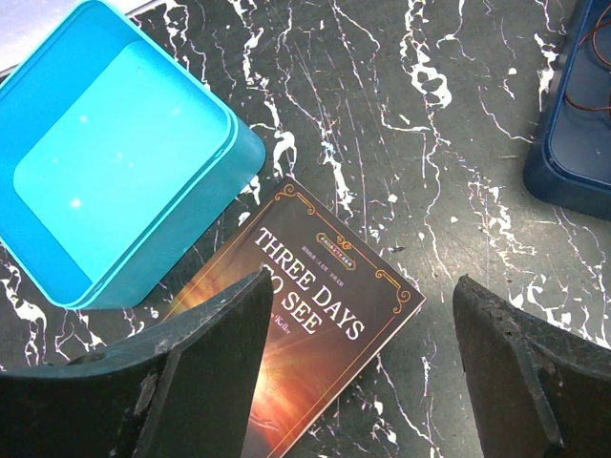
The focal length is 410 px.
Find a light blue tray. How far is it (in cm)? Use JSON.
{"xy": [115, 156], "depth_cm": 35.9}
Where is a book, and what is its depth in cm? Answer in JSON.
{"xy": [347, 301], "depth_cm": 29.6}
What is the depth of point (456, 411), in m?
0.29
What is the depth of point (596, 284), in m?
0.29
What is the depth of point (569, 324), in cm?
28.5
